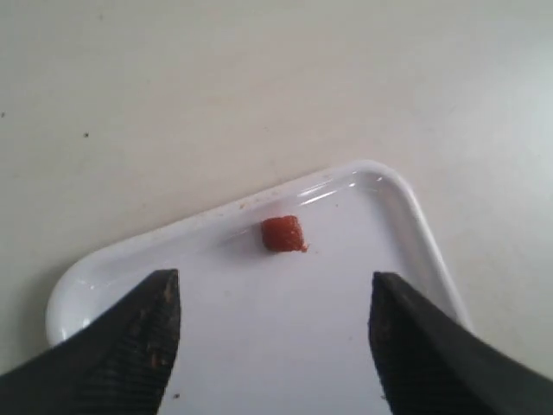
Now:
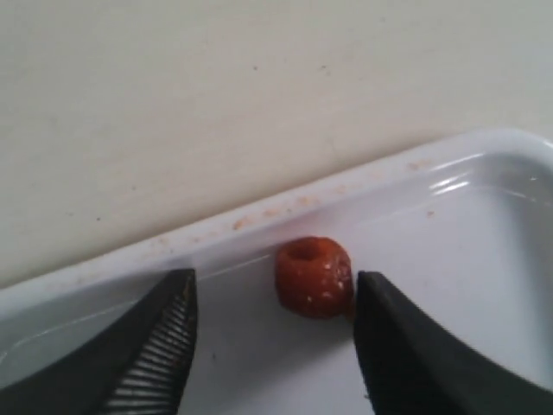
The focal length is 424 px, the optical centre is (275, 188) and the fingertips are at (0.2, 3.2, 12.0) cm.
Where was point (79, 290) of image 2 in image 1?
[154, 245]
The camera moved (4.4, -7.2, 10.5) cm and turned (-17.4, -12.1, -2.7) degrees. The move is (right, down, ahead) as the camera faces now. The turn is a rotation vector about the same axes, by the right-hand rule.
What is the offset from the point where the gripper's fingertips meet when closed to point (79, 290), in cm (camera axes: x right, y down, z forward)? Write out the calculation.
Match in image 1: (154, 245)
Lens distortion: small
With the camera's turn undone = (154, 245) rotated by (17.4, 12.1, 2.7) degrees = (247, 111)
Shift in y = 111 - 290 = -179 px
Pixels from centre = 111 - 188 = -77 px
Depth = (focal length * move down - pixels from centre * move ahead) / shift = (424 * (-7.2) - (-77) * 10.5) / (-179) = (-3052.8 - (-808.5)) / (-179) = -2244.3 / (-179) = 12.5 cm
Right of the camera = (x - centre x) * depth / focal length = (79 - 275) * 12.5 / 424 = -5.8 cm
Down from the camera = (y - centre y) * depth / focal length = (290 - 188) * 12.5 / 424 = 3.0 cm
From the fingertips = (right, down, depth) - fingertips = (-5.8, 3.0, 12.5) - (0.2, 3.2, 12.0) = (-6.0, -0.2, 0.5) cm
Would the fingertips close on that exact spot? no
